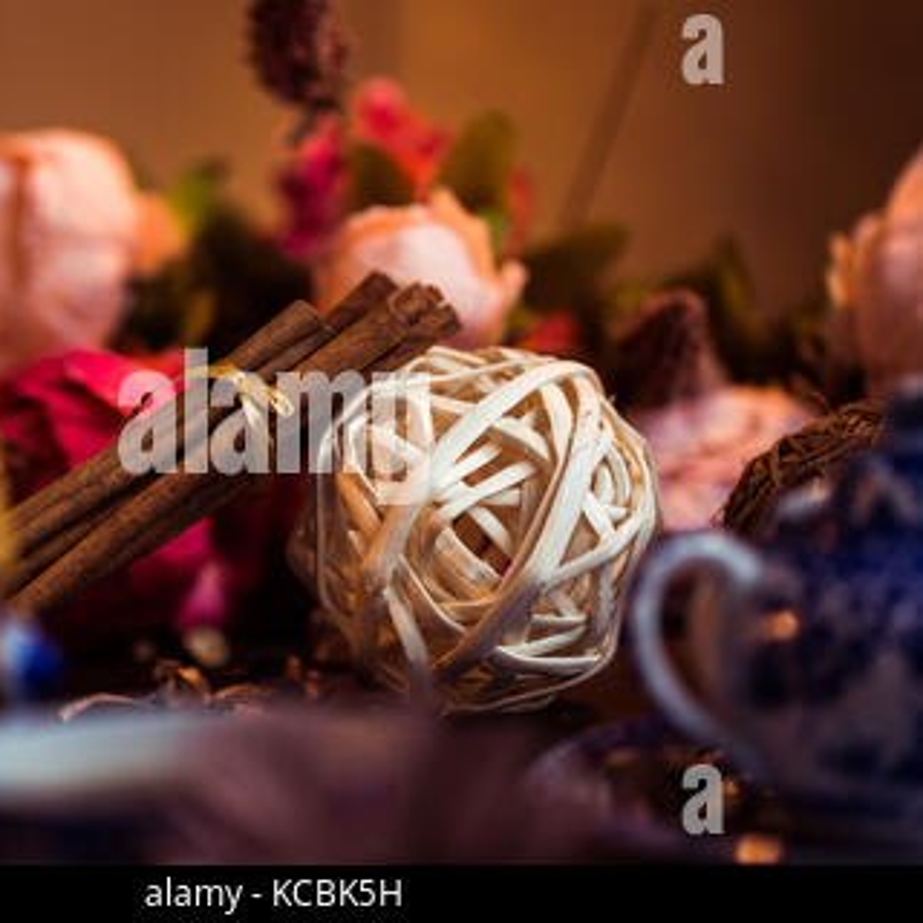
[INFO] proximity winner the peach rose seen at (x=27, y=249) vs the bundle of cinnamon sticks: the bundle of cinnamon sticks
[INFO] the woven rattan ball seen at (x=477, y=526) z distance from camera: 31.1 cm
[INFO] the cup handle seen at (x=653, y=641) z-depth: 25.0 cm
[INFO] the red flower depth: 35.2 cm
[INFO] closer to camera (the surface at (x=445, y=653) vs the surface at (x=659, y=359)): the surface at (x=445, y=653)
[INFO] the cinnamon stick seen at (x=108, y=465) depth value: 32.3 cm
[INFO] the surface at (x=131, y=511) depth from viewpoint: 32.0 cm
